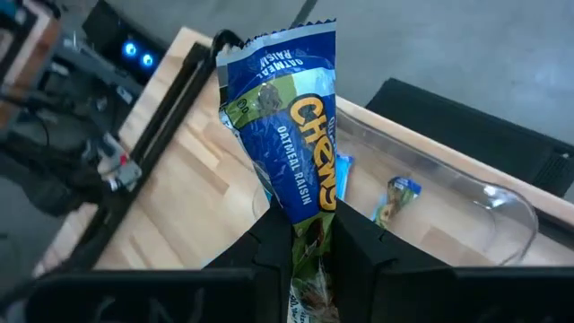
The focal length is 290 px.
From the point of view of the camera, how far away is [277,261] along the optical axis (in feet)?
0.198

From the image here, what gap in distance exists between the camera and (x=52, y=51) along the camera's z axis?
3.986 ft

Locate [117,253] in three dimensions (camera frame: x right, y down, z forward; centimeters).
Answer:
(-36.1, 20.2, 62.2)

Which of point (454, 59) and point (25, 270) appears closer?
point (454, 59)

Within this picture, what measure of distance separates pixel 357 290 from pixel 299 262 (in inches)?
0.83

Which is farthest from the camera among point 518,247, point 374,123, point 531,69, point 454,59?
point 454,59

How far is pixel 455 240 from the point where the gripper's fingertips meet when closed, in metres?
0.312

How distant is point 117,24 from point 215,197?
1.617m

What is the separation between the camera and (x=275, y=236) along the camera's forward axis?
0.072 metres

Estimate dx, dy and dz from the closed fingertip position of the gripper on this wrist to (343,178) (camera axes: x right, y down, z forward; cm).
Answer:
(6.8, 0.8, 29.2)

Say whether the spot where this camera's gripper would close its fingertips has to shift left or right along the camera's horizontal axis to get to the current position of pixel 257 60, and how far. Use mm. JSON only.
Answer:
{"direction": "left", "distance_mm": 18}

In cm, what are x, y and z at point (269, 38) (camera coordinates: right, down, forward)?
(-0.4, -3.3, 7.9)

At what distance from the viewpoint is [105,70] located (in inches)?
64.65

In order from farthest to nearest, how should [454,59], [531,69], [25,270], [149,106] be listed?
[25,270] > [454,59] > [531,69] > [149,106]

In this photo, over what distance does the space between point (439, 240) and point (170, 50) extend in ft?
2.270

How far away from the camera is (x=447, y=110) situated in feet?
2.720

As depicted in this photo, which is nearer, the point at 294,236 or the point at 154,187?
the point at 294,236

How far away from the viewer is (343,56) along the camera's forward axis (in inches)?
58.59

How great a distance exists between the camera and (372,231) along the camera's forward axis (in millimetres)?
75

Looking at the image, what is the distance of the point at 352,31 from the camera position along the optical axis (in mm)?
1503

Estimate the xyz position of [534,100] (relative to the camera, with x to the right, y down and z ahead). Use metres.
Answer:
(0.913, -0.217, 1.062)

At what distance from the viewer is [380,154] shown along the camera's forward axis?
1.345 feet

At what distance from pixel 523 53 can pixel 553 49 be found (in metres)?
0.089

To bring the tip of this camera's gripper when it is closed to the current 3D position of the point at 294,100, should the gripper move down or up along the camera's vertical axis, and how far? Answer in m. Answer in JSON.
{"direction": "up", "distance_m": 0.034}

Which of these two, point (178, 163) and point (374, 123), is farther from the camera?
point (178, 163)

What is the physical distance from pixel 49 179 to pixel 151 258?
0.748 feet
